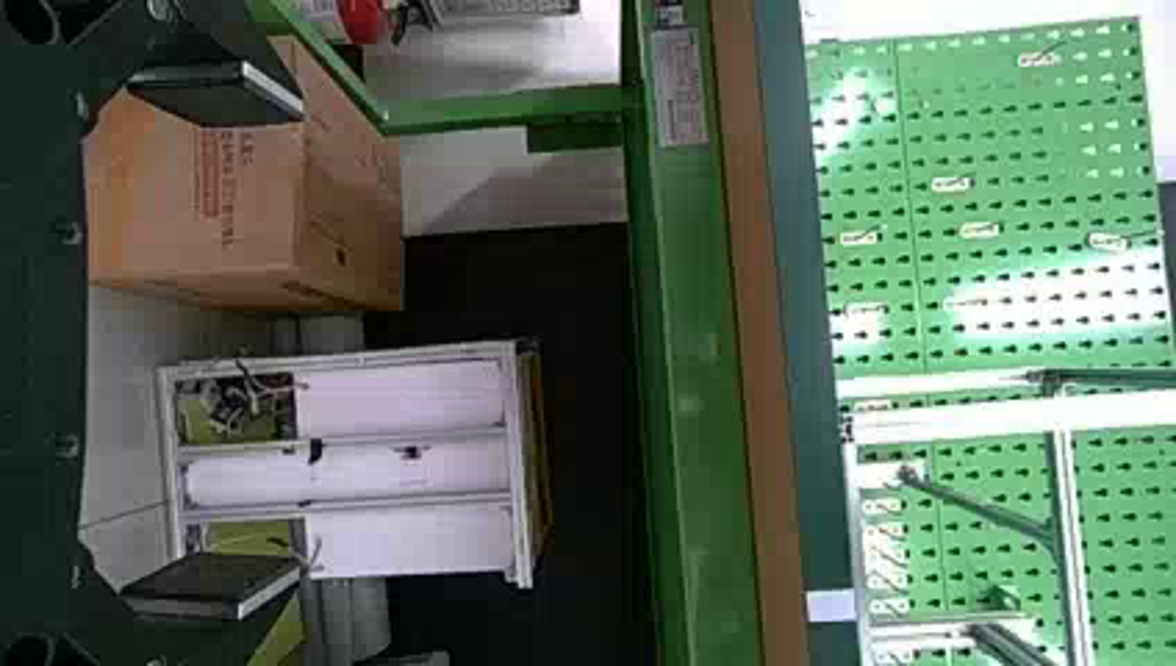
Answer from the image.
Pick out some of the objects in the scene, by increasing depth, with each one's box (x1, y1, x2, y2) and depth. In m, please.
- brown cardboard box: [86, 39, 402, 311], 0.792 m
- white drawer cabinet: [158, 341, 552, 588], 0.891 m
- green metal pegboard: [810, 19, 1176, 666], 1.228 m

